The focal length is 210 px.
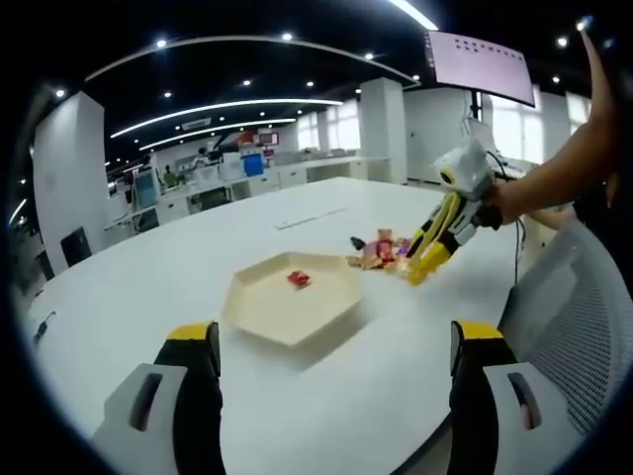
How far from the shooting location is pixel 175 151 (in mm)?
5085

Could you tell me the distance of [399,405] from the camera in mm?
146

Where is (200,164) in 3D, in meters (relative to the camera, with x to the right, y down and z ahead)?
(-3.516, -1.887, 4.588)

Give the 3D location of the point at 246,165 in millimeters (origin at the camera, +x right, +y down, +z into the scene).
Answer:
(-1072, -880, 2403)

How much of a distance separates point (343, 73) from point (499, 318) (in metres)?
5.198

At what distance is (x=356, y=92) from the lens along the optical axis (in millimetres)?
4850

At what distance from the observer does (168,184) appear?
417.6 cm

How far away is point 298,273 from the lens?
0.353m

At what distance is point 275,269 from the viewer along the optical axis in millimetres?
380

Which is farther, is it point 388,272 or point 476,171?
point 388,272

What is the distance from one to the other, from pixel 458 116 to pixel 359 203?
4.529 metres

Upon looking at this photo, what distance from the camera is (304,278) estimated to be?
344 millimetres

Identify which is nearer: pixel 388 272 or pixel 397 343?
pixel 397 343

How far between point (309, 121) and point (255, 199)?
5.810m

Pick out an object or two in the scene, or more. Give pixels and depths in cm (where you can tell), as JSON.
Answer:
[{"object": "mesh chair", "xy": [579, 327]}, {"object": "large round white table", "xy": [179, 268], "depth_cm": 42.2}]

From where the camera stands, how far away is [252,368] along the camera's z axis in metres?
0.198

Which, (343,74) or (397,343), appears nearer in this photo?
(397,343)

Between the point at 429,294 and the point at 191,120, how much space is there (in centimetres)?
685.9
